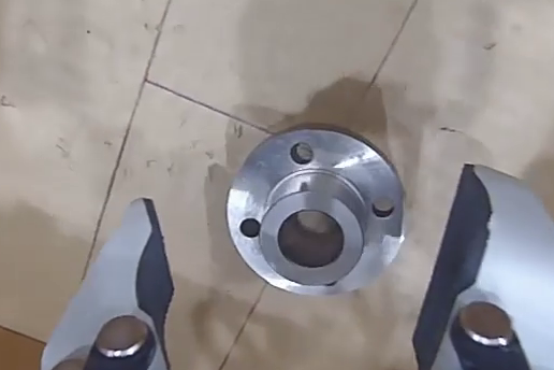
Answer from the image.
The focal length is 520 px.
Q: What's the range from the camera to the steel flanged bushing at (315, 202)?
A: It's roughly 14.8 centimetres from the lens.
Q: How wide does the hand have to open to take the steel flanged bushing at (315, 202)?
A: The steel flanged bushing at (315, 202): about 5.3 centimetres.
